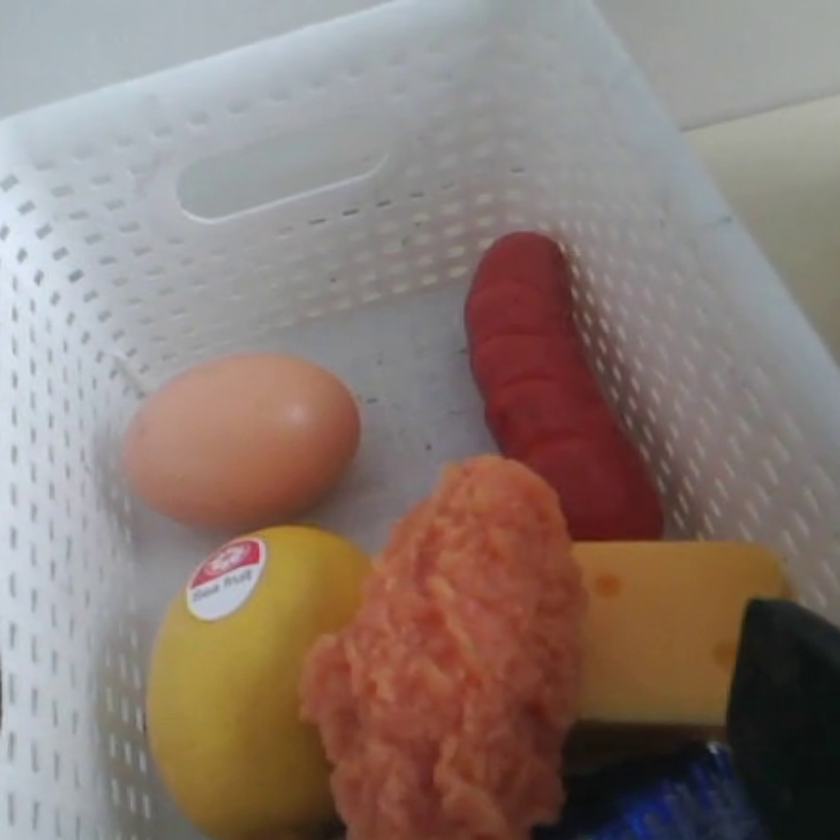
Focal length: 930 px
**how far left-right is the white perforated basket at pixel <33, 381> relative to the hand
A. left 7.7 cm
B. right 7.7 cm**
A

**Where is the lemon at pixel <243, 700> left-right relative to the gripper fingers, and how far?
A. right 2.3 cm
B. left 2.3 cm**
B

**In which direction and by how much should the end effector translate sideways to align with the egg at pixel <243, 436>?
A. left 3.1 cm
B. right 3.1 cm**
A

